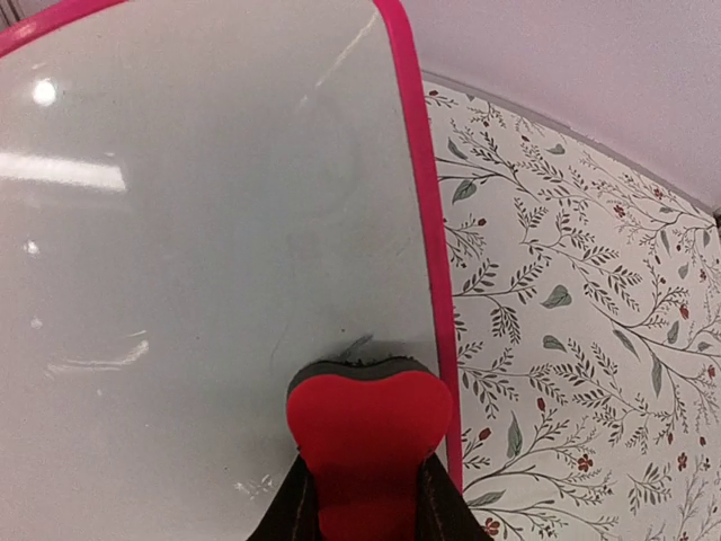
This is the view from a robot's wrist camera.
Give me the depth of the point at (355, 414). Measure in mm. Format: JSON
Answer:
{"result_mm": 80}
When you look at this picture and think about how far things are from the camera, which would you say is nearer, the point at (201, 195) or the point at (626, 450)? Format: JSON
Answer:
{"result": "point at (201, 195)"}
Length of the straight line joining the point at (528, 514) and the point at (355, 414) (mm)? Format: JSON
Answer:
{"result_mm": 227}
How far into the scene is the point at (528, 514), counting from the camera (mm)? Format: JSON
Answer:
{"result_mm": 214}
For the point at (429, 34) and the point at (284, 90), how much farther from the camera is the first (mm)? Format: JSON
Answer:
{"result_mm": 274}
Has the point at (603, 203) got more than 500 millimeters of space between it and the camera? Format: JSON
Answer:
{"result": false}
